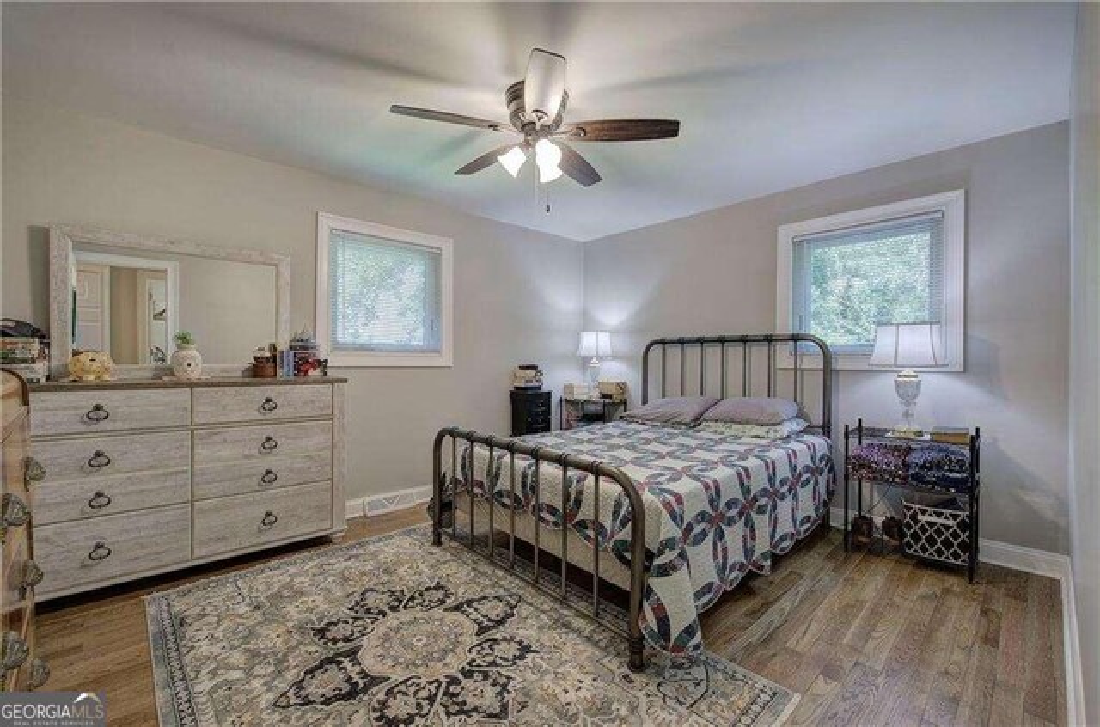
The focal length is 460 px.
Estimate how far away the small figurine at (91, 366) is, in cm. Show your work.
Endpoints: (67, 365), (114, 365)
Real span ≈ 23.6 cm
Apparent span = 114 − 67 = 47 px
Depth = focal length × real span / apparent span = 460 × 23.6 / 47 = 231.0 cm
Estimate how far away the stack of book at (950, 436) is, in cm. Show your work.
Endpoints: (930, 434), (970, 437)
Real span ≈ 22.5 cm
Apparent span = √((970 − 930)² + (437 − 434)²) = 40 px
Depth = focal length × real span / apparent span = 460 × 22.5 / 40 = 258.8 cm
